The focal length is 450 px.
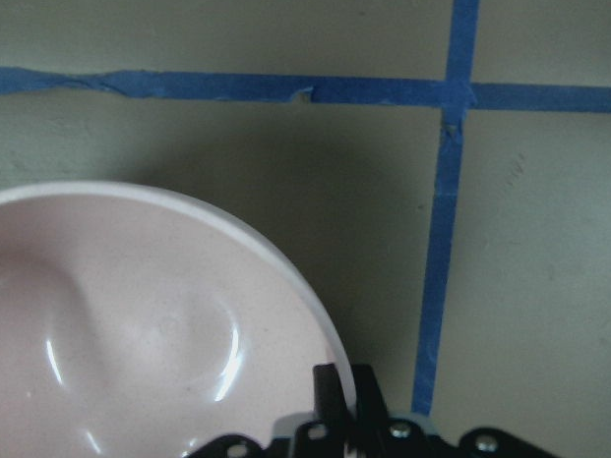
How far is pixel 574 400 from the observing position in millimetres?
212

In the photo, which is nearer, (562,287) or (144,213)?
(144,213)

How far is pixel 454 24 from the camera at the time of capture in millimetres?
164

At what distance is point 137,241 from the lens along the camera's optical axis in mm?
167

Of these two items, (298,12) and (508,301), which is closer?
(298,12)

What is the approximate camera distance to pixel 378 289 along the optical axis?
0.635ft

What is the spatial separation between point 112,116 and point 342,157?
0.289ft

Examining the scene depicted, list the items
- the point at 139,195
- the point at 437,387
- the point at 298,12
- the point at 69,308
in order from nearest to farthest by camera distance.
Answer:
the point at 139,195, the point at 298,12, the point at 69,308, the point at 437,387

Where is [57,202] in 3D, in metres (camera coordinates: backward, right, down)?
(-0.150, -0.081, -0.009)

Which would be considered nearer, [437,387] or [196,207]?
[196,207]

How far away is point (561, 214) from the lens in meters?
0.186

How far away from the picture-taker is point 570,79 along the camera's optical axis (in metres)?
0.170

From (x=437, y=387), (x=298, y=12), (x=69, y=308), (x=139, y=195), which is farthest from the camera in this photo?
(x=437, y=387)

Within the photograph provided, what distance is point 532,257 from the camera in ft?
0.627

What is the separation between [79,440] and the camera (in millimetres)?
191

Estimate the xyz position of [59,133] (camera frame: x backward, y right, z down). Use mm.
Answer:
(-172, -93, -36)

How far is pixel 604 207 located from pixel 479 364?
8.6 cm

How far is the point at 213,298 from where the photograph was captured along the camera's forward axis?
0.593 ft

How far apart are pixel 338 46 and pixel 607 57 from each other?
0.335 ft

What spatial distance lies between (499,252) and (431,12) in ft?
0.325

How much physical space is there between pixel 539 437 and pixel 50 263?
23.2cm

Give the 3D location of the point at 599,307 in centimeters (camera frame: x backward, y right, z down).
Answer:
(-19.9, 13.0, 3.5)

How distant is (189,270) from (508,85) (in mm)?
141
